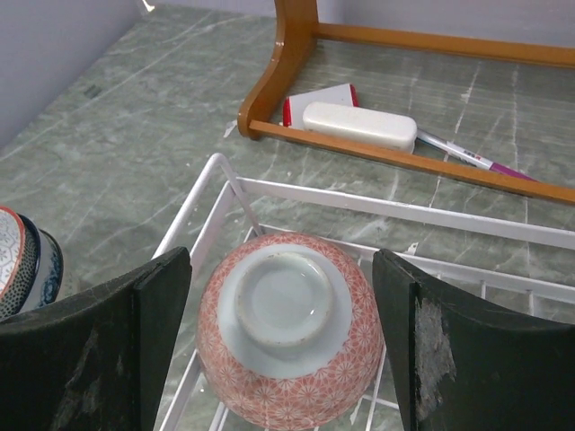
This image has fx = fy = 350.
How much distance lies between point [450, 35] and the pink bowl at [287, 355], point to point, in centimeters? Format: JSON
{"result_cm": 41.7}
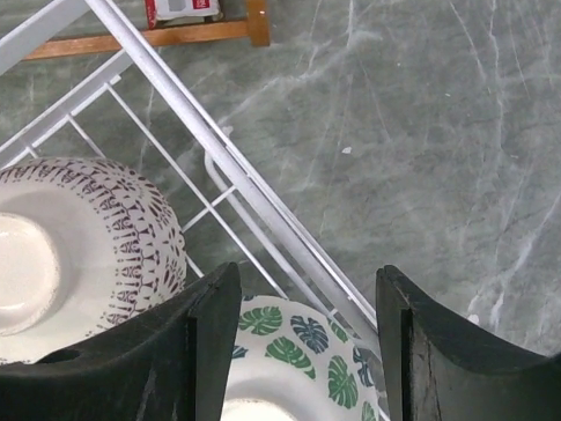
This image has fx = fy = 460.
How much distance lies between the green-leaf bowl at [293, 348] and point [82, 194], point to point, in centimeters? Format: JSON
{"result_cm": 11.3}
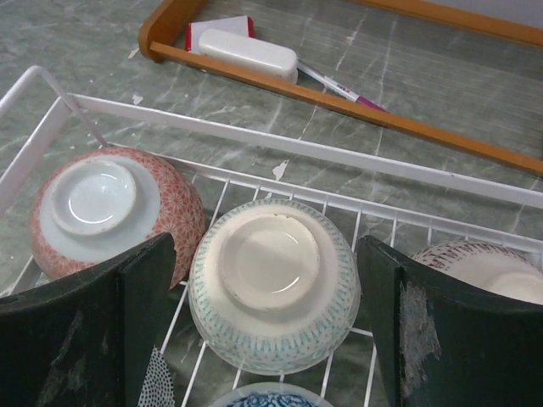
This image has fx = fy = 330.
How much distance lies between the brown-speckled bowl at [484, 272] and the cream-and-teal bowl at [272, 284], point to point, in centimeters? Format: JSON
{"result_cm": 11.9}
